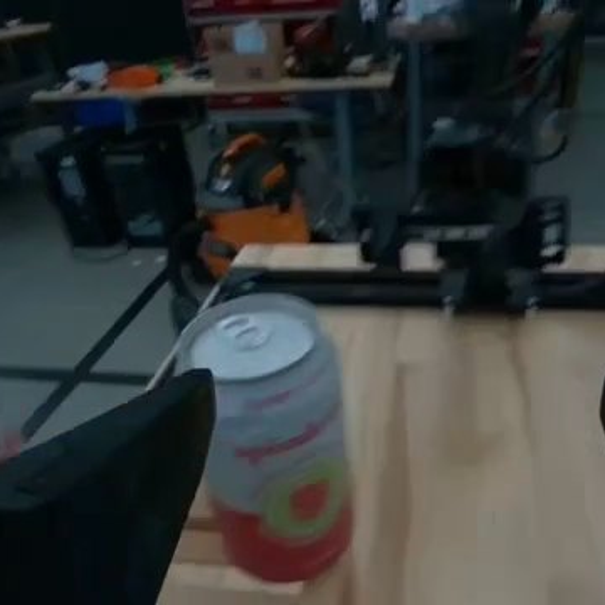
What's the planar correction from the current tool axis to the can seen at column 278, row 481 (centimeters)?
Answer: Left: 4.7 cm and down: 7.8 cm
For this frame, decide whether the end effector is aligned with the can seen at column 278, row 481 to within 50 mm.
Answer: No
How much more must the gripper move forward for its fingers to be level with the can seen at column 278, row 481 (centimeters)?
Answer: 7.5 cm
